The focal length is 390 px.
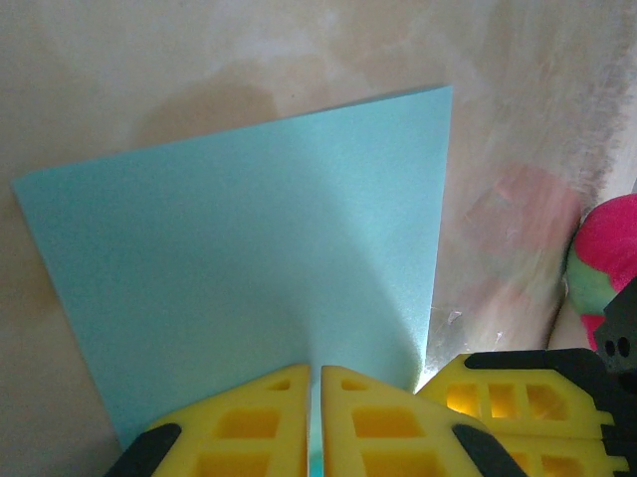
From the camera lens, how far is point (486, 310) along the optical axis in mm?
187

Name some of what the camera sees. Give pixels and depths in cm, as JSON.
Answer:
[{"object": "sheet", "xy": [249, 247], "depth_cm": 7.1}]

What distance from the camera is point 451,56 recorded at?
10.0 cm

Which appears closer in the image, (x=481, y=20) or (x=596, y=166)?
(x=481, y=20)

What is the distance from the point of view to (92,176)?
4.9 cm

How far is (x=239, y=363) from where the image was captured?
0.078 metres

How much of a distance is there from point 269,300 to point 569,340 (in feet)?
1.081

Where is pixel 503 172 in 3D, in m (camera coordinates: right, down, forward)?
(0.074, -0.027, 0.150)

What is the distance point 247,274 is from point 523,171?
0.144 meters

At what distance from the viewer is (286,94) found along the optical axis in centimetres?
6.7

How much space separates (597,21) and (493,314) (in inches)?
5.79

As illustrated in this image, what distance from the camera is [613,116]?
0.892 feet

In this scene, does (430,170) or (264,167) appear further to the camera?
(430,170)

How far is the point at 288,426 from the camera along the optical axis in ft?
0.211

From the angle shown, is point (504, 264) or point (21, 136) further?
point (504, 264)

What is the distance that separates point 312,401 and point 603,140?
29.0 cm

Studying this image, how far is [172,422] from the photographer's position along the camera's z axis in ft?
0.214

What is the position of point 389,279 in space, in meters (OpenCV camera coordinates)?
(0.022, 0.011, 0.111)
